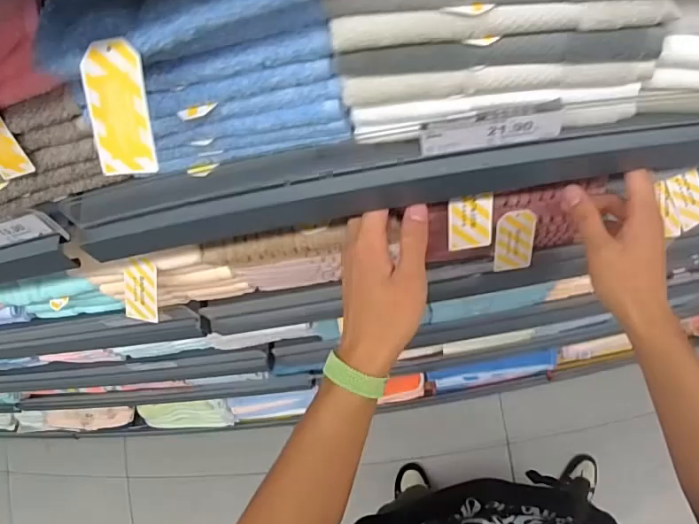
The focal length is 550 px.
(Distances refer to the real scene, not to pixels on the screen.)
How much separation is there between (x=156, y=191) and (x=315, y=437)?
22.9cm

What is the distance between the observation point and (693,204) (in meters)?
0.470

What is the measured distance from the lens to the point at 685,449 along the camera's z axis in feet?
1.164

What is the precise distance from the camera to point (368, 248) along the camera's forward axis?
41.3cm

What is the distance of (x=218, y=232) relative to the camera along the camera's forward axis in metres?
0.495

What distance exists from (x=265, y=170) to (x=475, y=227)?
0.618ft

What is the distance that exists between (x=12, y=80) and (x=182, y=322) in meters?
0.400

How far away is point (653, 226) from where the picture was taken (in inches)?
15.02

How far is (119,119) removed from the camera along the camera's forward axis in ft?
0.966

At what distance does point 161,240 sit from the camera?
1.552 ft

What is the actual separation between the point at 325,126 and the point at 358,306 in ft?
0.451

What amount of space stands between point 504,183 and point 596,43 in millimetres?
163

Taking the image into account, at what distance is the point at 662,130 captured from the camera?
1.238 ft

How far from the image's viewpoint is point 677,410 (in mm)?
362

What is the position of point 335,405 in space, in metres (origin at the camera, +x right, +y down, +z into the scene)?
(-0.012, 0.108, 0.406)

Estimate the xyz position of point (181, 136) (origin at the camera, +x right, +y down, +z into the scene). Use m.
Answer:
(-0.123, -0.088, 0.373)

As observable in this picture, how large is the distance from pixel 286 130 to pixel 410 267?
0.454ft

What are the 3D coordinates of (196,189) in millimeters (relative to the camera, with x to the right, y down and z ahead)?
(-122, -56, 416)
